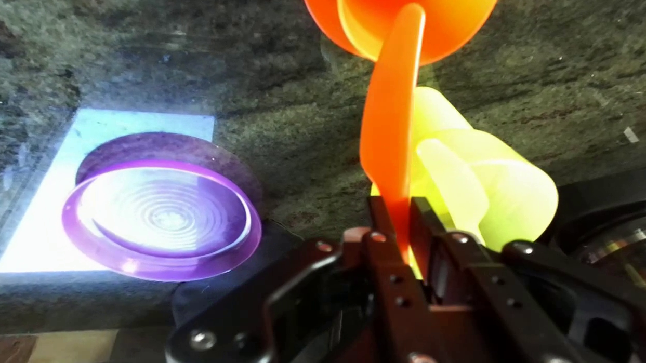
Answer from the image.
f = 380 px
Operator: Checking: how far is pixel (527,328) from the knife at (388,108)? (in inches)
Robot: 4.0 in
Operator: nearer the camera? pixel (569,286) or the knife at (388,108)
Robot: pixel (569,286)
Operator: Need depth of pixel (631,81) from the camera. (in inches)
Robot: 13.4 in
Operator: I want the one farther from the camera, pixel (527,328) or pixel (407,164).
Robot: pixel (407,164)
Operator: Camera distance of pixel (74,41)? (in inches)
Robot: 10.2 in
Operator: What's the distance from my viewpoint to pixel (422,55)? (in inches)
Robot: 8.0 in
